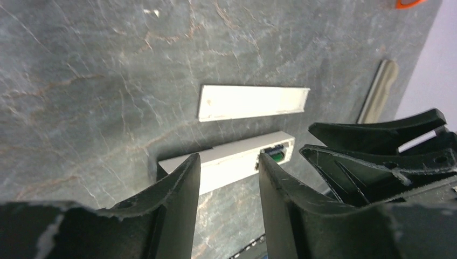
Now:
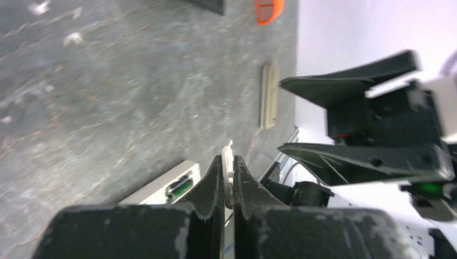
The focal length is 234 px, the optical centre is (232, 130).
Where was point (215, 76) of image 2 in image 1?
[336, 51]
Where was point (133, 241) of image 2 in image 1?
on the gripper
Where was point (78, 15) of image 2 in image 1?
out of view
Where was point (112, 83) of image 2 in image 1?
[249, 14]
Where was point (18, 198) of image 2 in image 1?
[140, 99]
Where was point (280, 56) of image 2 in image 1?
[401, 56]
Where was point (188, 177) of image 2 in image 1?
[283, 149]
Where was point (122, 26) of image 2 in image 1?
out of view
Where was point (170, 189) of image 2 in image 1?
[264, 153]
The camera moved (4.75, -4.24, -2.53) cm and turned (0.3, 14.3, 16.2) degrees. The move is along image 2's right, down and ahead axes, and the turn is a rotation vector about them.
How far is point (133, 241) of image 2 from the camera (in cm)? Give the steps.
Same point in image 1: it moves with the camera, so can't triangulate
Estimated depth ≈ 3.0 cm
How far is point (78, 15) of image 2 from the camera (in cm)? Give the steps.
Same point in image 1: out of view, so can't triangulate
Estimated depth ≈ 17.0 cm
